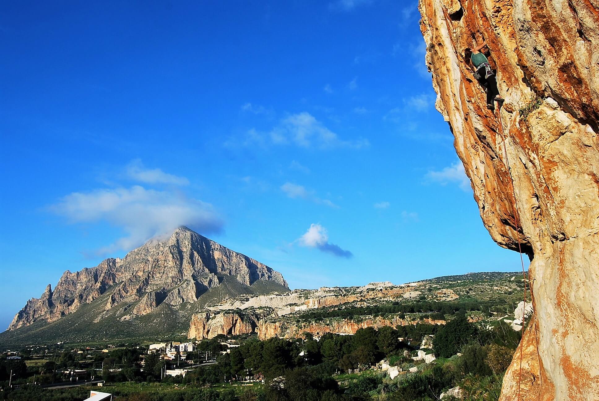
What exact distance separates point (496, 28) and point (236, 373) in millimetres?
59774

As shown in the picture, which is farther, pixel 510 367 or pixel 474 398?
pixel 474 398

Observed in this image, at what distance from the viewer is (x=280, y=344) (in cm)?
5775

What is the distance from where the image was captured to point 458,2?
913cm

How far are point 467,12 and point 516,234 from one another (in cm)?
543

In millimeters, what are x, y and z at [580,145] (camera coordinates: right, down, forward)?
(4293, -840, 6273)

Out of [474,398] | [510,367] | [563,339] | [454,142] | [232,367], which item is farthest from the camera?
[232,367]

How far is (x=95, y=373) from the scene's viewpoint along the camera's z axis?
68.0 meters

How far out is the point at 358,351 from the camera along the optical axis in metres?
54.8

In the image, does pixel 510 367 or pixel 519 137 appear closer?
pixel 519 137

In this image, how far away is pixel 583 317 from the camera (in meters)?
6.44

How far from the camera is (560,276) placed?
275 inches

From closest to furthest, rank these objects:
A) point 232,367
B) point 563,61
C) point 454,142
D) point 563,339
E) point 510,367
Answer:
point 563,61 → point 563,339 → point 510,367 → point 454,142 → point 232,367

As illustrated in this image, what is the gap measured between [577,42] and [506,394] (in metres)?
7.78

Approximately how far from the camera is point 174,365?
7325 cm

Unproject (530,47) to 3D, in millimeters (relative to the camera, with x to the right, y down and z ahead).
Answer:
(3602, -2388, 6391)

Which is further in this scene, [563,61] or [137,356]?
[137,356]

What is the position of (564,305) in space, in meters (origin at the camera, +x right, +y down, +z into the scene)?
(4.43, 1.76, 6.86)

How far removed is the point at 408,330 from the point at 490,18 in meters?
65.4

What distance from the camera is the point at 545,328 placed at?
7.59m

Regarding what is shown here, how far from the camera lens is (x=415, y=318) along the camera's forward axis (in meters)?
78.6

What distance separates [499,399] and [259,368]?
5159 centimetres

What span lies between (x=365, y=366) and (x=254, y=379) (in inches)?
622
